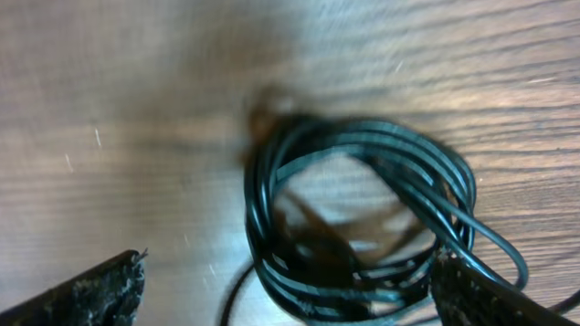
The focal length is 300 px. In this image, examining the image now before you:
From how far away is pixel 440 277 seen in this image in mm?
90

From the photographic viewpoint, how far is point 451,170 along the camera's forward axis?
0.14 metres

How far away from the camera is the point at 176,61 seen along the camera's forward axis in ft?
0.40

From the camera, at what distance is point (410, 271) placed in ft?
0.53

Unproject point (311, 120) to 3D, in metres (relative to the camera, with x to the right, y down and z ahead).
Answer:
(0.009, -0.019, 0.135)

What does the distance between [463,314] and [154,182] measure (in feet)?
0.43

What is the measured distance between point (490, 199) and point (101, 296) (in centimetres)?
17.7

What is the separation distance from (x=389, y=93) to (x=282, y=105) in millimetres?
48

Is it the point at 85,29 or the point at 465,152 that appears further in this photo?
the point at 465,152

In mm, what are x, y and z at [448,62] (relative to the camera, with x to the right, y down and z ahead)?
(69, -44, 129)

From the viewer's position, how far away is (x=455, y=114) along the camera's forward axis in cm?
13.8

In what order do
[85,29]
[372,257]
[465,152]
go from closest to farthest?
[85,29] < [465,152] < [372,257]

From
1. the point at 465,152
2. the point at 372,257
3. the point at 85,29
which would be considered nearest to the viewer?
the point at 85,29

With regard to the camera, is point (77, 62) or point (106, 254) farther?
point (106, 254)

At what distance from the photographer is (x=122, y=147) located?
0.14 m

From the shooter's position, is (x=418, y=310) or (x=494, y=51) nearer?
(x=494, y=51)

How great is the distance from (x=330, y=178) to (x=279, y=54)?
0.06 meters

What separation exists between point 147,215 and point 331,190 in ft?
0.30

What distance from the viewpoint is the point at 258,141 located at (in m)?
0.14

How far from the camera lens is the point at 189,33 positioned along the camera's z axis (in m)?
0.12

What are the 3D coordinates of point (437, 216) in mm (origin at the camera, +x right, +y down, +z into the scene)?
(72, 26, 144)

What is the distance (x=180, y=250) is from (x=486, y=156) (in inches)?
6.50

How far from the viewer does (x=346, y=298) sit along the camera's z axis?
0.15 m
